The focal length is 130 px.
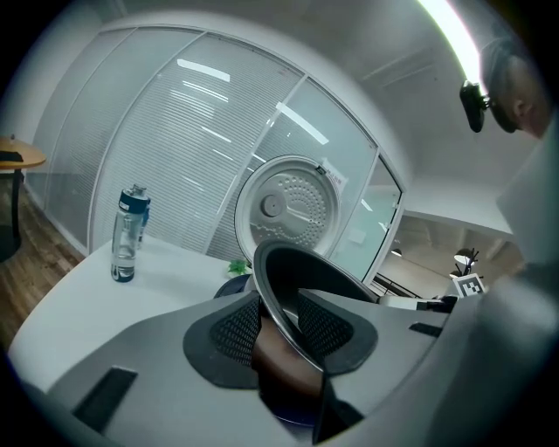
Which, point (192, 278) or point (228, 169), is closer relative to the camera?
point (192, 278)

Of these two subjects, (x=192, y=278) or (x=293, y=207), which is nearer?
(x=293, y=207)

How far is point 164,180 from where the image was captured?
690 millimetres

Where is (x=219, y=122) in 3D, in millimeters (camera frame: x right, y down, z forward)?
(-385, -688, 718)

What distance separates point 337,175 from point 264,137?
69.8cm

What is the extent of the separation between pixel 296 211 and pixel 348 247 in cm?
139.9

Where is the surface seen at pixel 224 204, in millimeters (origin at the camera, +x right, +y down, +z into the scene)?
(-359, -137, 856)

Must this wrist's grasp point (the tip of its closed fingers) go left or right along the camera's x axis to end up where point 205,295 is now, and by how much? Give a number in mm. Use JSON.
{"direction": "left", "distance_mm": 240}

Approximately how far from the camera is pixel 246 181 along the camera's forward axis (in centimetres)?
21.5

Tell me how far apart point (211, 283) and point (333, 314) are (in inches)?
19.56

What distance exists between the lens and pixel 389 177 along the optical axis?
4.617 ft

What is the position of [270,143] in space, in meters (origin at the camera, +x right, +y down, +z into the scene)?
(-0.048, -0.582, 0.858)

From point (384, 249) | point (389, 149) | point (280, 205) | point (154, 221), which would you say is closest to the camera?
point (280, 205)

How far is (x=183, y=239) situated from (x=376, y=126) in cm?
220.5

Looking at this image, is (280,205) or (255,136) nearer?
(280,205)

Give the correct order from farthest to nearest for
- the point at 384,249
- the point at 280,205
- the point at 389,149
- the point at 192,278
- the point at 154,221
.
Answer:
the point at 384,249 > the point at 389,149 > the point at 154,221 > the point at 192,278 > the point at 280,205

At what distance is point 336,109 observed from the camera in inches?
37.12

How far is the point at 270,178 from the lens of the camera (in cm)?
24.1

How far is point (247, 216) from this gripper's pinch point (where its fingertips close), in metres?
0.155

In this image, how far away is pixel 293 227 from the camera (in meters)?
0.291

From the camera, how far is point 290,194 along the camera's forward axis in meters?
0.270

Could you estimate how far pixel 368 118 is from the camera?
1052mm

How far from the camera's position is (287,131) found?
2.864 feet

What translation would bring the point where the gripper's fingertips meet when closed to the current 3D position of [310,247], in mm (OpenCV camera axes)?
(76, 4, 215)

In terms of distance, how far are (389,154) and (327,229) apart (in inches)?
71.60

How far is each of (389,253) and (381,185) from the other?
4296 mm

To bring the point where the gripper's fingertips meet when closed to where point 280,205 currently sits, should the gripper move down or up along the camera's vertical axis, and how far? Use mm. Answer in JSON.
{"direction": "up", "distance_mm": 92}
